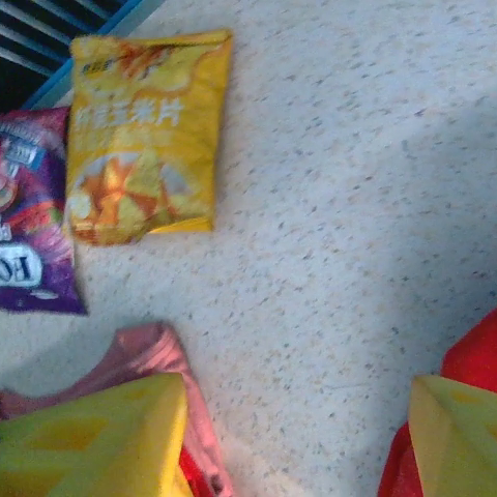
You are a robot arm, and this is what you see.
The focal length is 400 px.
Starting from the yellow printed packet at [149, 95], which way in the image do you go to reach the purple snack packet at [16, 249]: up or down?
down
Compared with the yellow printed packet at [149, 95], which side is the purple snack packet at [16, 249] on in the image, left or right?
left
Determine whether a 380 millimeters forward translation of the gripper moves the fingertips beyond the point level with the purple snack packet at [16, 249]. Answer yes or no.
yes
